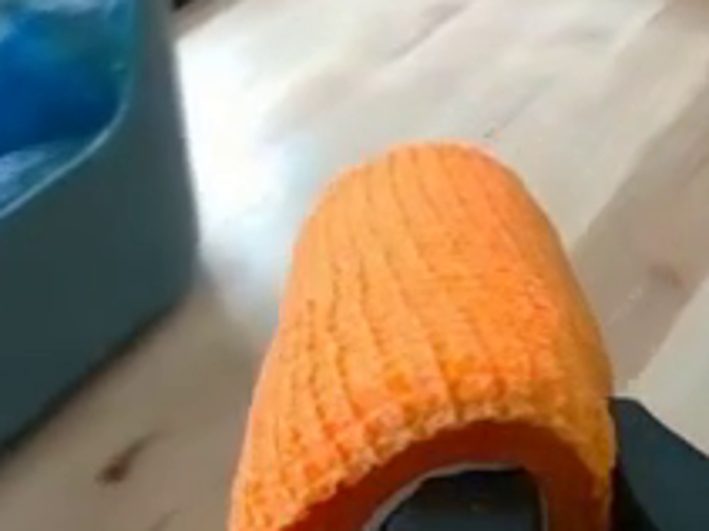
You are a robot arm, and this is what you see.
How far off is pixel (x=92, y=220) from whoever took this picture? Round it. approx. 31 centimeters
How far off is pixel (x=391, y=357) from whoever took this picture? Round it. approx. 9 centimeters
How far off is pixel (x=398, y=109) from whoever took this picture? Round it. approx. 45 centimeters
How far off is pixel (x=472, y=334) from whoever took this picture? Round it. approx. 9 centimeters
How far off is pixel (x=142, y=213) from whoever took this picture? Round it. approx. 33 centimeters
